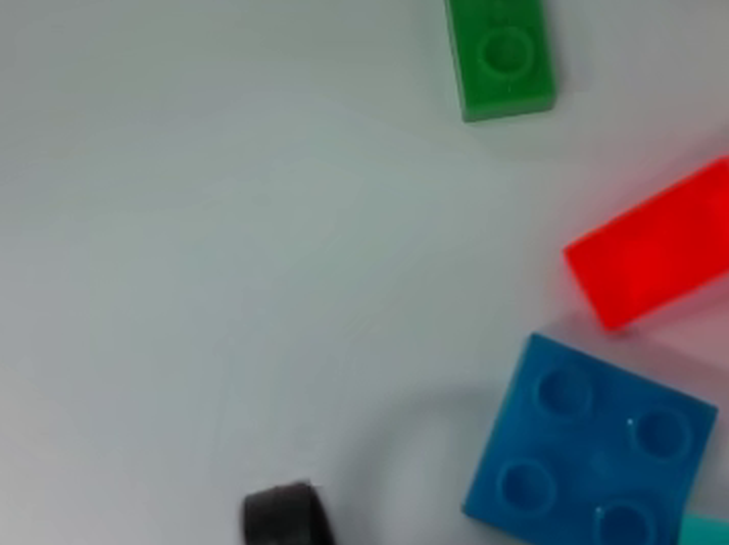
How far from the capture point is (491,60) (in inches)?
8.33

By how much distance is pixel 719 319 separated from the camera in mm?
212

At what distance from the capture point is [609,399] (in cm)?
20.1

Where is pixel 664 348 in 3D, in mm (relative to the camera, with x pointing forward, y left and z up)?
(212, -50, -13)

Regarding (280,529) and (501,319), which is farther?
(501,319)

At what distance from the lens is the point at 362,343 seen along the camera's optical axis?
0.215 metres

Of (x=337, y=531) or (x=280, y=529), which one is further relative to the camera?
(x=337, y=531)

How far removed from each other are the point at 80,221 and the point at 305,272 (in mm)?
42

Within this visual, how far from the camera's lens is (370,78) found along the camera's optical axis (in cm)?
22.2

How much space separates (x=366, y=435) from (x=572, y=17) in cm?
8.3

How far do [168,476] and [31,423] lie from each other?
0.026m

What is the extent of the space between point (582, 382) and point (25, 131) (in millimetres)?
110

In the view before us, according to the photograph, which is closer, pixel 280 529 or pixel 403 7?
pixel 280 529

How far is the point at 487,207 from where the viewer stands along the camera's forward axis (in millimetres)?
217

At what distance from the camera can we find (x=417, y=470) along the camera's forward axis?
0.694ft

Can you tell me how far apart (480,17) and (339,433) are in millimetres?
76

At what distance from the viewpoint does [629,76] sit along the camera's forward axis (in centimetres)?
21.9

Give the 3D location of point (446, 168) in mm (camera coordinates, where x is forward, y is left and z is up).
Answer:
(219, -15, 18)

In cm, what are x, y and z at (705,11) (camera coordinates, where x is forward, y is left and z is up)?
(22.0, -6.0, 4.6)

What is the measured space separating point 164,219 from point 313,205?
27mm

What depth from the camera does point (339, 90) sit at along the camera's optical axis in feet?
0.730
